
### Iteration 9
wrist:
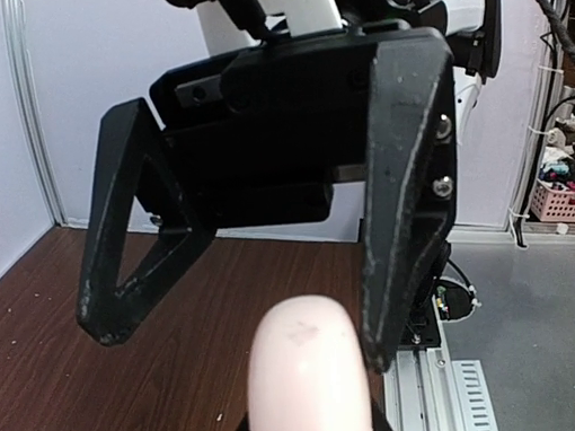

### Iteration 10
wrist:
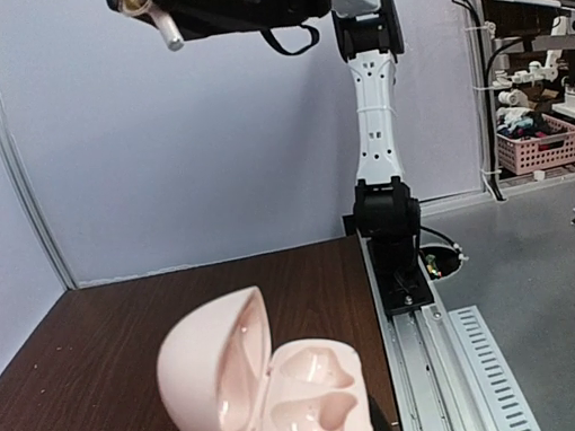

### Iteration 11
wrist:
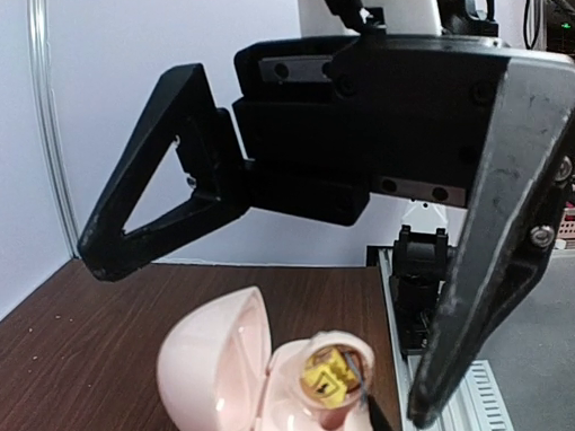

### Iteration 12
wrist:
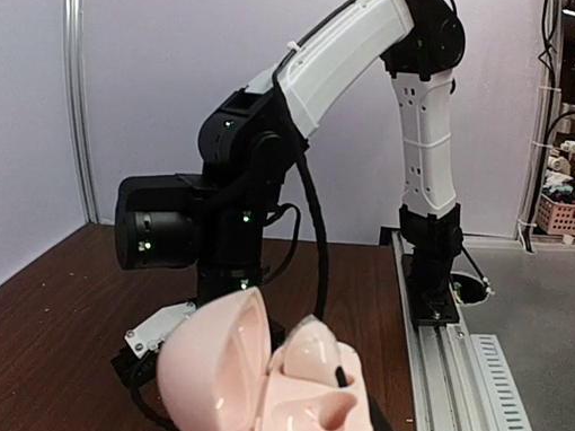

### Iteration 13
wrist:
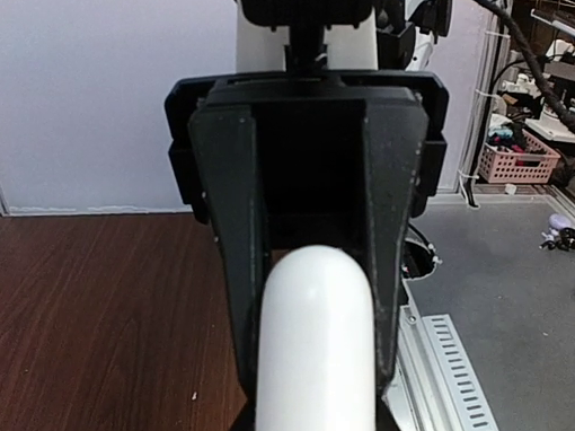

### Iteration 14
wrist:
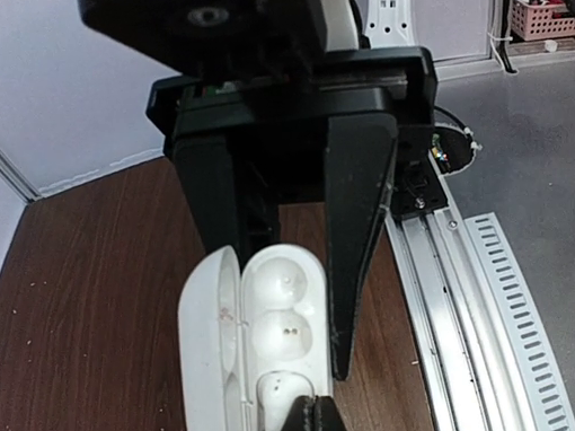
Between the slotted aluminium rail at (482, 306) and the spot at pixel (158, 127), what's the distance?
Approx. 340 mm.
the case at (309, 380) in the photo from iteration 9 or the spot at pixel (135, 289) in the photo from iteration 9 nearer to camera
The case at (309, 380) in the photo from iteration 9.
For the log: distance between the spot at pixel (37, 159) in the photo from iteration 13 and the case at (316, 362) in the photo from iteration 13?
Approx. 798 mm.
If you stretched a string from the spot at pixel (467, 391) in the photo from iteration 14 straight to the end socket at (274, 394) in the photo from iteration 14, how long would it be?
Approx. 285 mm.
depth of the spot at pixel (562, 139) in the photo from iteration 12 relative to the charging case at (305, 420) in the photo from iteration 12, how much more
Approx. 891 mm.
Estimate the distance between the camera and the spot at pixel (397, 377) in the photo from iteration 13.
Approx. 380 mm.
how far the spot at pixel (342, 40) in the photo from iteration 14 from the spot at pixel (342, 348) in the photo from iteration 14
Approx. 94 mm.
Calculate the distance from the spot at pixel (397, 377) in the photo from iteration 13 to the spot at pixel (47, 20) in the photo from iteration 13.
Approx. 767 mm.
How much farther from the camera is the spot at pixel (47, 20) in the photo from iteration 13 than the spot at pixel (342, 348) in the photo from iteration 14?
417 mm.
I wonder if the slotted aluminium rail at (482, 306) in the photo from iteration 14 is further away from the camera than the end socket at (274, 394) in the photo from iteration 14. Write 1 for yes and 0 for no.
1
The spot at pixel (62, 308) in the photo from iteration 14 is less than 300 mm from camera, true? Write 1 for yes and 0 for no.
0
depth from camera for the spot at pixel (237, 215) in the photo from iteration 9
Approx. 153 mm.
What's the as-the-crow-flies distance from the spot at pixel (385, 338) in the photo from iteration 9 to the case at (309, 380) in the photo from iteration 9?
Approx. 15 mm.
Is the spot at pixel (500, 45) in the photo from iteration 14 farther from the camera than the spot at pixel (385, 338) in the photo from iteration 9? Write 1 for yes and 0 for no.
1
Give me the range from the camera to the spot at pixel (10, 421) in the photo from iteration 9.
Approx. 346 mm.
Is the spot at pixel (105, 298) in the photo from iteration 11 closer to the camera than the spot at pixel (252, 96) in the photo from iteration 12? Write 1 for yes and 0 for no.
0
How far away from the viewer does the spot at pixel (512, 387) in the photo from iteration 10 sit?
Approx. 314 mm.
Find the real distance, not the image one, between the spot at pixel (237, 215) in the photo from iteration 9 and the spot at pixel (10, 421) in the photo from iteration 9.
Approx. 465 mm.
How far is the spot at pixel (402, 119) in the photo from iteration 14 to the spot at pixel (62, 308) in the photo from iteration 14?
Approx. 557 mm.
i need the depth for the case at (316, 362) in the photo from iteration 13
Approx. 66 mm.
